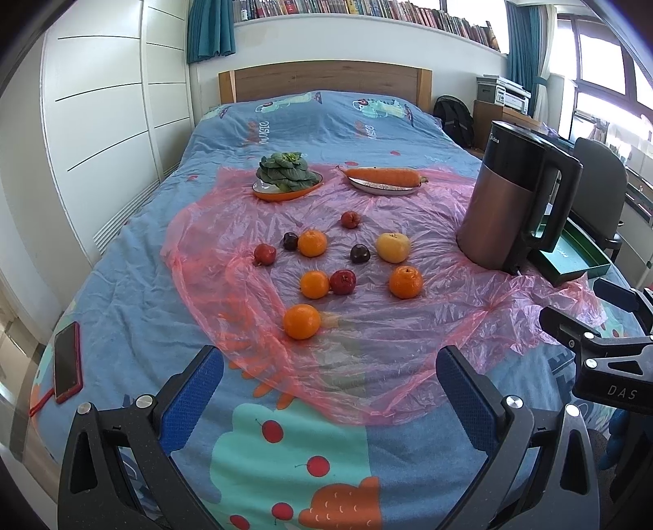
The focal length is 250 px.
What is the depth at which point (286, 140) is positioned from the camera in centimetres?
103.1

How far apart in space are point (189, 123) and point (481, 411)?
2.10 meters

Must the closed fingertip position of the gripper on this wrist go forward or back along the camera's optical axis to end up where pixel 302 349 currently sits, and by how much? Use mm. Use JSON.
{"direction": "forward", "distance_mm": 131}

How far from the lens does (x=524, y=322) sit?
261 mm

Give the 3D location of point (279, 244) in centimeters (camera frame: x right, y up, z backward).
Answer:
(-8.0, 5.2, -40.6)

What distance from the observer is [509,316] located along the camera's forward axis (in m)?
0.27

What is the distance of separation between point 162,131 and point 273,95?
0.81m

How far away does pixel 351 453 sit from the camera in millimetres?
179

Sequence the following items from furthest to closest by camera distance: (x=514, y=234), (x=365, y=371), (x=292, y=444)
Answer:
(x=514, y=234), (x=365, y=371), (x=292, y=444)

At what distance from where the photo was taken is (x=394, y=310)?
29.8cm

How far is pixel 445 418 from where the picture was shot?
0.19 meters

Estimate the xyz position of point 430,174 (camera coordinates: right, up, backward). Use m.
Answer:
(0.302, 0.295, -0.648)

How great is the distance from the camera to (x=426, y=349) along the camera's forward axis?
0.25 metres

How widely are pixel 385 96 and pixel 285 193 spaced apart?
1.28 m

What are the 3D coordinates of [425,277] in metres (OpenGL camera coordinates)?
(0.140, -0.002, -0.341)

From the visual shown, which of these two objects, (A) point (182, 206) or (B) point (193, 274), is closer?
(B) point (193, 274)

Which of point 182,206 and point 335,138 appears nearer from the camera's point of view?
point 182,206

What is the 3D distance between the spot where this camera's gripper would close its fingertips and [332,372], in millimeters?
126

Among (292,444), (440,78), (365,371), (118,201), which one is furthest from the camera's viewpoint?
(440,78)

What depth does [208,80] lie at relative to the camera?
1.30m

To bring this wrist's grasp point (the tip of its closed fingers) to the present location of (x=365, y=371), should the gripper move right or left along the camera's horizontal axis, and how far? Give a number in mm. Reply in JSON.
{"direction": "right", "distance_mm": 39}

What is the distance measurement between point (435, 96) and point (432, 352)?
2.07 meters

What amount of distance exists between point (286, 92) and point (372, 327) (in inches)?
70.90

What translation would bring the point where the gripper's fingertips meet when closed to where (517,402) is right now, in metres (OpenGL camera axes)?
(0.063, -0.007, 0.074)

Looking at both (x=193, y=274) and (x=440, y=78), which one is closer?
(x=193, y=274)

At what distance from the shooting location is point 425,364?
0.24 m

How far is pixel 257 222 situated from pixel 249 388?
30.8 centimetres
